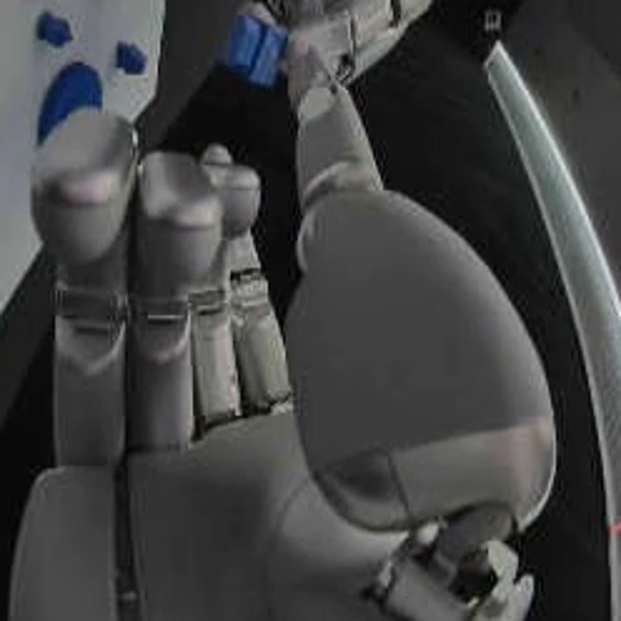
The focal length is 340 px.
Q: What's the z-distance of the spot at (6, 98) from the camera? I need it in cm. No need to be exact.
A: roughly 11 cm
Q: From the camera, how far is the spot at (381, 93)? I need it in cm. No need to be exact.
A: roughly 146 cm
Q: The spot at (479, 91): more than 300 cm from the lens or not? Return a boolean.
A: false
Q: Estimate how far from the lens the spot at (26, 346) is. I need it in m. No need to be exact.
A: roughly 0.24 m
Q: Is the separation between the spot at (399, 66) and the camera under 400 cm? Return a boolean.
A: true
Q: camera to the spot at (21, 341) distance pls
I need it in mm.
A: roughly 230 mm
